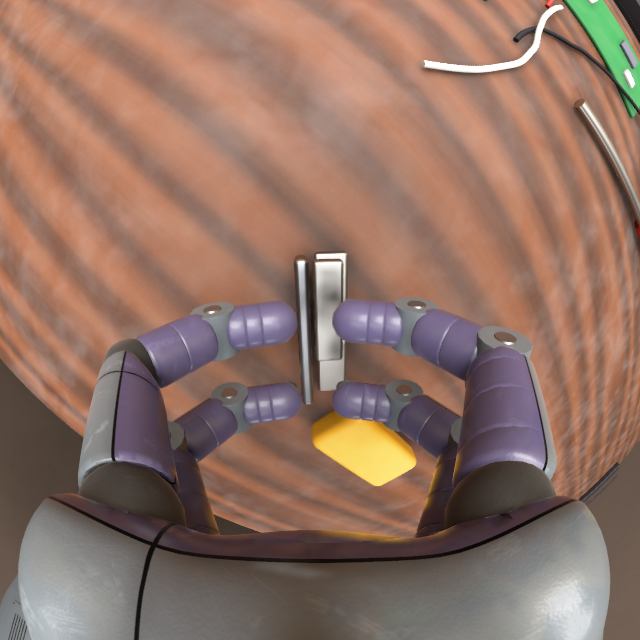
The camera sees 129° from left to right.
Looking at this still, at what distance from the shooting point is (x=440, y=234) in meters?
0.170

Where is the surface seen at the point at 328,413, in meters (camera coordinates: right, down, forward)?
(0.007, 0.074, 0.216)

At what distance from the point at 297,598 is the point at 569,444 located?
55.9 centimetres

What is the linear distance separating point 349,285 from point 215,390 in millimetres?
103

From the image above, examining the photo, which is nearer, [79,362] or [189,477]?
[189,477]

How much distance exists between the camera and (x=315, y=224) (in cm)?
16.3

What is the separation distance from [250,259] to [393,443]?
176 millimetres

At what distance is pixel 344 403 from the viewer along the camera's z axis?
132 mm

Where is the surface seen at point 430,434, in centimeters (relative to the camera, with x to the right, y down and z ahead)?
(4.7, 4.9, 10.9)

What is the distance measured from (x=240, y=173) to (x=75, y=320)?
17.7cm

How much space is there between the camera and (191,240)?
15.9 centimetres

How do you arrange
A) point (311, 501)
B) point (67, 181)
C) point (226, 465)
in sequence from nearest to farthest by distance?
1. point (67, 181)
2. point (226, 465)
3. point (311, 501)

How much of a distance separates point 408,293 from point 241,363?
0.416 feet

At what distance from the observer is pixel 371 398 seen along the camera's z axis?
0.130 meters

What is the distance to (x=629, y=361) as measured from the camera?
0.262 meters

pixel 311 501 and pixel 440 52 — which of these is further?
pixel 311 501

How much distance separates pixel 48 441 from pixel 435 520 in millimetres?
1683

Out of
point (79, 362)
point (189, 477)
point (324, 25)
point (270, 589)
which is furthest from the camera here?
point (79, 362)

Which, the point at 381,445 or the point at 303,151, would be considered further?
the point at 381,445

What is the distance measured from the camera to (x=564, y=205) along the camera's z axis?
0.163 m

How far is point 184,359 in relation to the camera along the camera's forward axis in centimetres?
9.3

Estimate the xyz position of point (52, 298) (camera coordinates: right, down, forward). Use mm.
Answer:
(-222, -18, 161)

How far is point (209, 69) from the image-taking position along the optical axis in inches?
4.52
